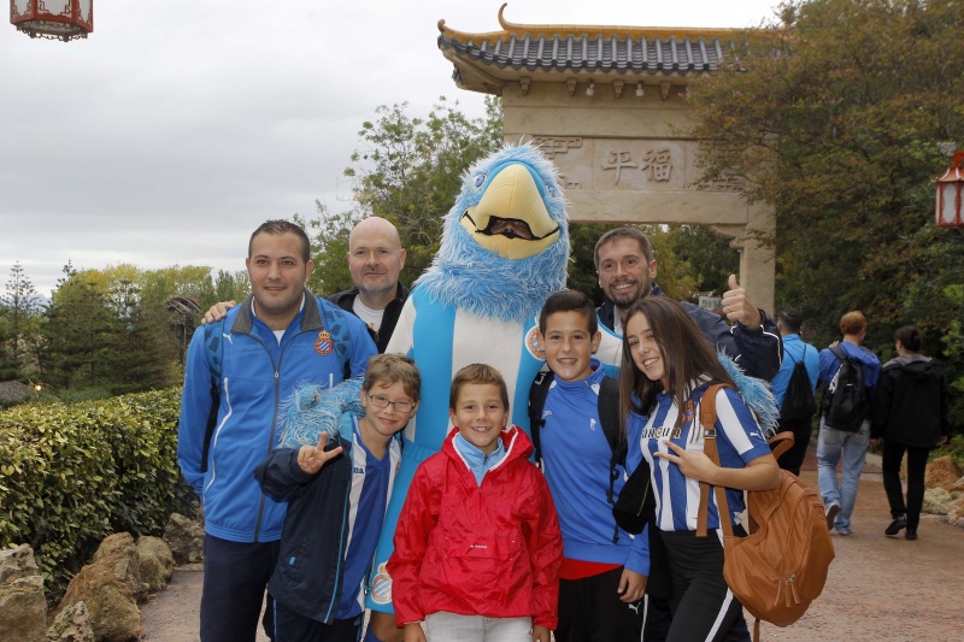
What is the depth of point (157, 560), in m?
6.04
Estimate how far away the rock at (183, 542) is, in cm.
673.0
